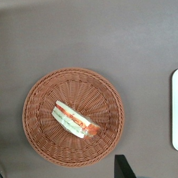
Operator: The sandwich seen at (75, 119) or the spot at (118, 43), which one's closer?
Robot: The sandwich seen at (75, 119)
Operator: depth from camera for the round woven basket seen at (41, 135)
I need it in millimeters. No need to be exact.
Robot: 618 mm
Operator: Work out which of the spot at (121, 155) and the spot at (50, 123) is closer to the camera.
Robot: The spot at (121, 155)
Operator: How far is the round woven basket seen at (41, 135) from the spot at (68, 145)? I need it in millimeters. No need to be exact.
Robot: 88 mm
Operator: In this picture, how far from the camera is the spot at (70, 170)? I need it in millimeters. No need to be exact.
Robot: 661 mm
Operator: What's the range from the camera to the spot at (133, 45)? I need it in millimeters. No need to be exact.
Robot: 627 mm
Operator: the depth at the spot at (68, 145)? I need it in millimeters. No need to be exact.
Robot: 633 mm
